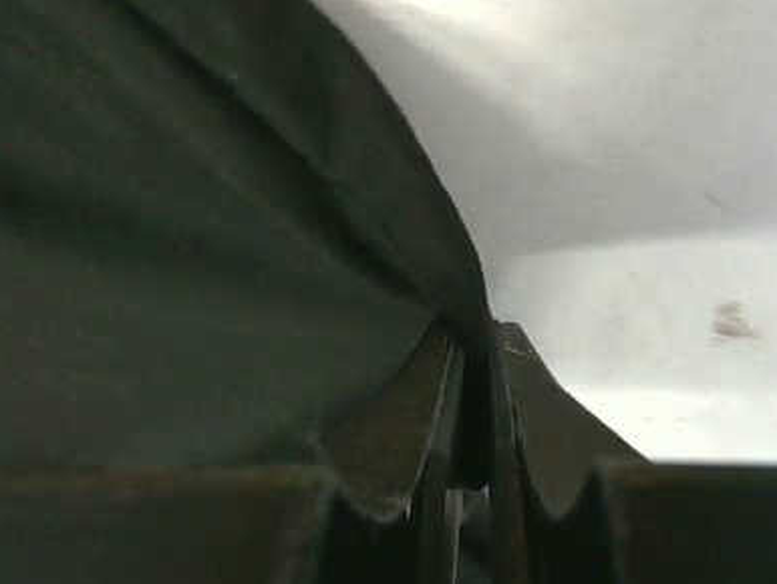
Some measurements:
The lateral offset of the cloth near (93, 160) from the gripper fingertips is 0.07m left.
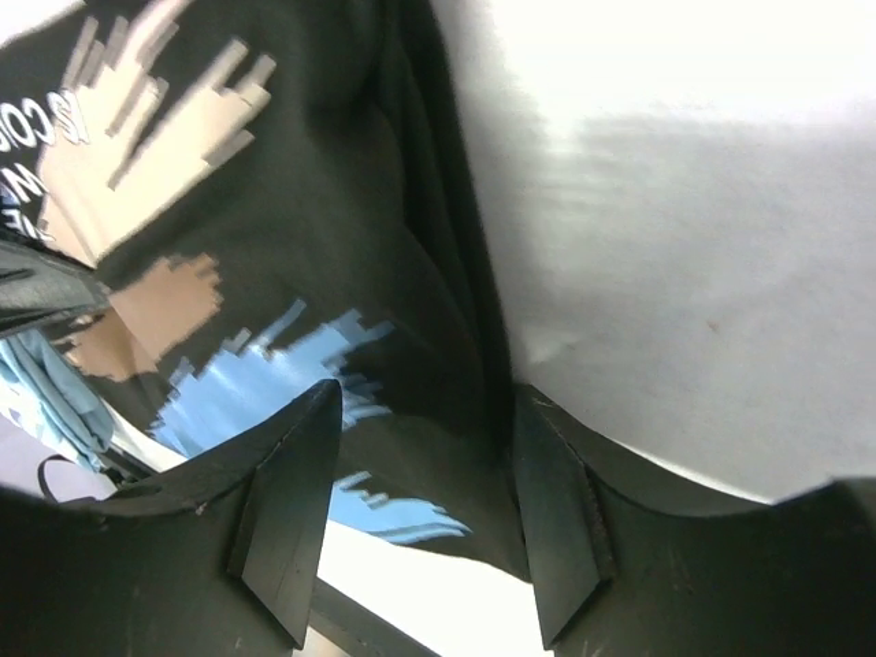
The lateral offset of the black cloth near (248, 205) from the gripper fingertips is 0.04m left.
